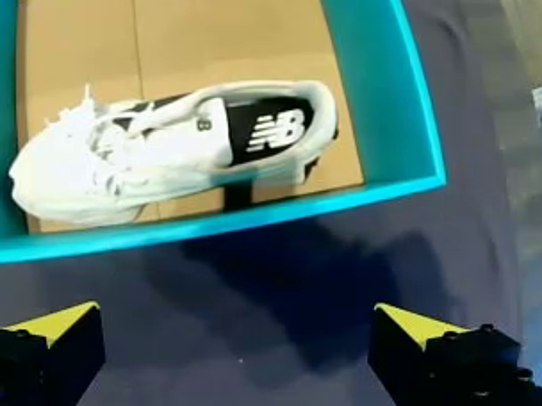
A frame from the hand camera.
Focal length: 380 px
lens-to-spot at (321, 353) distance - 15.2 inches
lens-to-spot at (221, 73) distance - 14.4 inches
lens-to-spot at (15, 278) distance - 12.8 inches
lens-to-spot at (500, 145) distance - 17.1 inches
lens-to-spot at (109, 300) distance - 13.6 inches
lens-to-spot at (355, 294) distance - 15.4 inches
